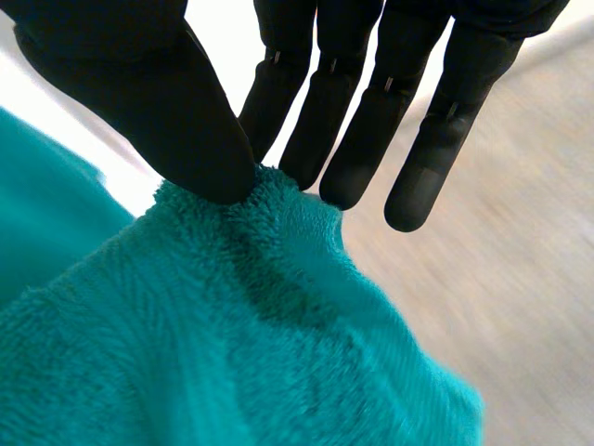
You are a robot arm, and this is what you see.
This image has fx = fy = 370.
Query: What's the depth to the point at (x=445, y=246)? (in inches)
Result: 25.2 inches.
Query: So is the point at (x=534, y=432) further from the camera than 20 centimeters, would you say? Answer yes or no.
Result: Yes.
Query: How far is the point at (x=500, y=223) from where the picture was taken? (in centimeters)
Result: 62.0 centimeters.
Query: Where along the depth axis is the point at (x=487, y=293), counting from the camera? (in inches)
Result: 22.6 inches.
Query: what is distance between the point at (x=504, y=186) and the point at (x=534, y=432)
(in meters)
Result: 0.386 meters.
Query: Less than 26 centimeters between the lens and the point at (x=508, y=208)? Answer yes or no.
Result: No.
